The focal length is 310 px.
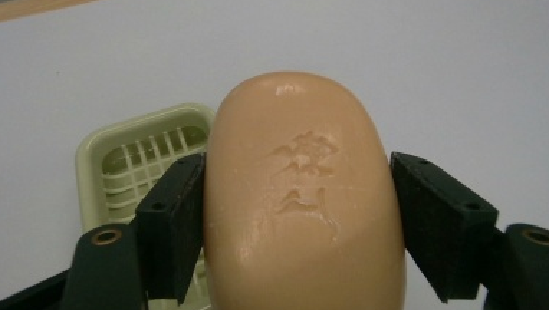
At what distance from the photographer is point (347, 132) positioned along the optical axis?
0.292ft

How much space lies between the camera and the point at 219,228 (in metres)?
0.079

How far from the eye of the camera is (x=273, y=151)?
8.4 cm

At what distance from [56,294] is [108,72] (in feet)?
0.757

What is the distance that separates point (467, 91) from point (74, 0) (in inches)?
14.74

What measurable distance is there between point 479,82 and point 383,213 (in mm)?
245

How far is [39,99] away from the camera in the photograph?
23.2 cm

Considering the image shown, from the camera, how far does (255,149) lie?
85 millimetres

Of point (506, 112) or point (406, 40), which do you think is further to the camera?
point (406, 40)

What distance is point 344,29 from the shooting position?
29.4 cm

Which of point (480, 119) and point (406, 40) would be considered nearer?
point (480, 119)

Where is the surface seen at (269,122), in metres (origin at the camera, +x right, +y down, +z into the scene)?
(-0.001, -0.009, 0.089)

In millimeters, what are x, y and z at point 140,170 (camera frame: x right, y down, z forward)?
(-82, 9, 189)

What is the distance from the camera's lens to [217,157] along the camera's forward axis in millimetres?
88

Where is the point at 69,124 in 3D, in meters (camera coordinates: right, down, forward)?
(-0.149, -0.023, 0.222)

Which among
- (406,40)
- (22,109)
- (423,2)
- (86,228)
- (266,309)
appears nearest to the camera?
(266,309)

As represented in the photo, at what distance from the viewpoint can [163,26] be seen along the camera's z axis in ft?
0.932

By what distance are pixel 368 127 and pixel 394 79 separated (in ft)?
0.621

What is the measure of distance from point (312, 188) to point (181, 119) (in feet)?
0.454

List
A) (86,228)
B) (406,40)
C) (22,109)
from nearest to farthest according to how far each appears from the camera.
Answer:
(86,228)
(22,109)
(406,40)

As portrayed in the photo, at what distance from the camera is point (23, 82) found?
24.1 centimetres

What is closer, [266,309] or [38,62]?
[266,309]

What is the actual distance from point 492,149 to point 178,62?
25.2 cm
